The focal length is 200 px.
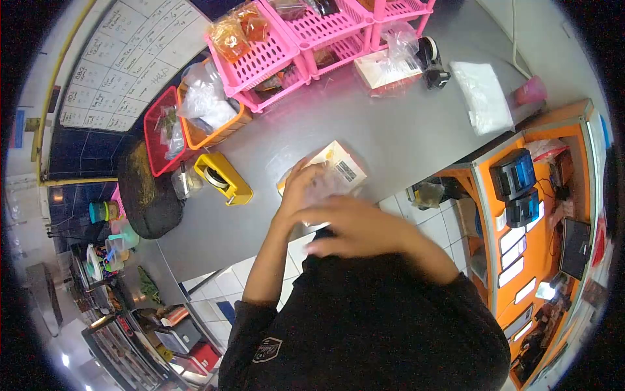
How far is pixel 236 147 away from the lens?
63.0cm

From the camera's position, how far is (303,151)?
618 mm

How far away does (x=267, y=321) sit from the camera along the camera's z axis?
1.145 ft

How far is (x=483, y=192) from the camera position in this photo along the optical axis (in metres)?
0.483

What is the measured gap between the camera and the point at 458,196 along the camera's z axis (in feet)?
2.864

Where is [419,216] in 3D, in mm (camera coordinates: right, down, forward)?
(771, 164, 1310)

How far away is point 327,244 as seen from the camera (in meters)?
0.261

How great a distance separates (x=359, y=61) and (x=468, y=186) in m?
0.562

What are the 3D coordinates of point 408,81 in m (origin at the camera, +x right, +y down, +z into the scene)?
(0.264, -0.316, 0.451)

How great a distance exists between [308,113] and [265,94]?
154 millimetres

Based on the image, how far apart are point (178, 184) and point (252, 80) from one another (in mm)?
477

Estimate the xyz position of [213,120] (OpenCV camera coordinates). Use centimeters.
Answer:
(-32.2, -23.5, 55.4)

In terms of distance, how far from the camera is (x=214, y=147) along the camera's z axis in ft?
2.075

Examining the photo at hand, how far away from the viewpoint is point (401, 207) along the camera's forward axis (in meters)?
1.301

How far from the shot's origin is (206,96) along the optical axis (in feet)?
1.656
